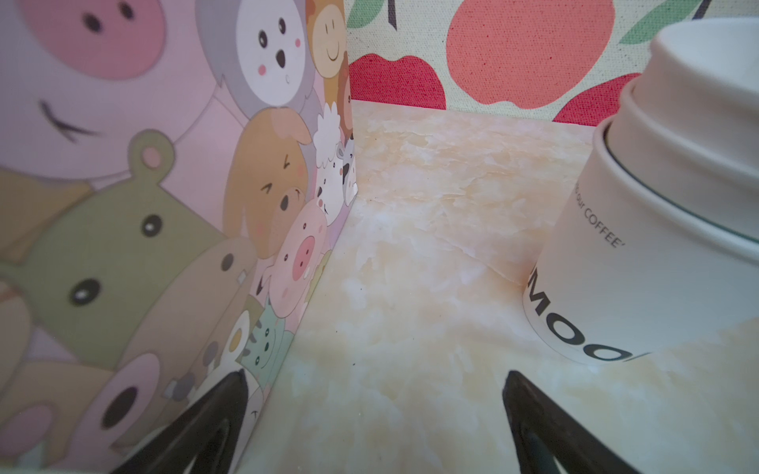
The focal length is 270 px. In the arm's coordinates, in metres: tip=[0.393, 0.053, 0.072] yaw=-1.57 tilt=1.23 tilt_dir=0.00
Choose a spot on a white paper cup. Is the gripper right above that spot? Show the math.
White paper cup: pixel (644, 279)
Going straight down, the gripper lands at: (374, 421)
Error right in the image: about 0.101 m
Error up in the image: about 0.027 m
Image right, in the arm's axes = (cos(yaw), sin(yaw)) = (cos(-1.57), sin(-1.57)) = (0.001, -1.000)
Image up, in the arm's axes = (-sin(yaw), cos(yaw)) = (1.000, 0.001)
Move = error right * image right + error up * image up = 0.101 * (0.001, -1.000) + 0.027 * (1.000, 0.001) = (0.027, -0.101) m
Target = tip + move = (0.393, 0.053) + (0.027, -0.101) = (0.420, -0.048) m
Length of the move = sqrt(0.027^2 + (-0.101)^2) = 0.105 m
Lined up (within 0.02 m)? 0.105 >= 0.02, so no
